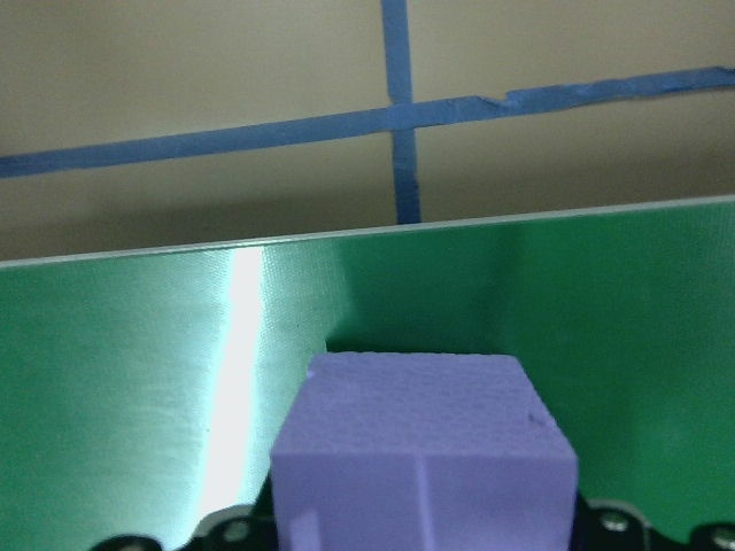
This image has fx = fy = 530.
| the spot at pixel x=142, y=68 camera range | 234mm |
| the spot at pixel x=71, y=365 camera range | 182mm |
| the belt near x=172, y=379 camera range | 177mm |
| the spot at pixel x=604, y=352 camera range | 156mm |
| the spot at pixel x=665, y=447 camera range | 157mm |
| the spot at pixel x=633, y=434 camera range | 158mm |
